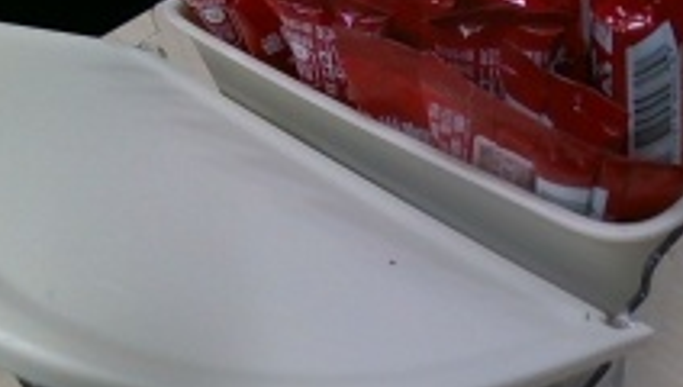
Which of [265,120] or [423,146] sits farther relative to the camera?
[265,120]

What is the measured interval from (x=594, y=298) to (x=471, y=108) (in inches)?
1.53

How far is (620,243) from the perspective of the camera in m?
0.10

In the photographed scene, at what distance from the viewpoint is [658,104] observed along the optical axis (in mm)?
121

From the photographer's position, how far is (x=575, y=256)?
11.3 cm

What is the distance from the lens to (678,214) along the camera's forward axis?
0.10 metres

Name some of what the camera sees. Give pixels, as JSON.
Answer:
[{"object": "cream half-round lid", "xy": [162, 249]}]

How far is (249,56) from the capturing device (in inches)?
7.04

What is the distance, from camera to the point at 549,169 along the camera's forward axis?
11.3 centimetres

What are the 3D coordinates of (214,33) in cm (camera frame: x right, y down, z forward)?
(-3.2, -4.1, 19.2)

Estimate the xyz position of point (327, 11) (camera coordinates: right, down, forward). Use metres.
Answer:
(-0.002, -0.037, 0.151)

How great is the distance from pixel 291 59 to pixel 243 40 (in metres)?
0.01

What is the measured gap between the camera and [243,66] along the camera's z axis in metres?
0.18

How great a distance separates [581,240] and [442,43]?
0.05 metres

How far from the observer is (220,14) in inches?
7.32

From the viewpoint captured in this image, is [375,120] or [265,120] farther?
[265,120]
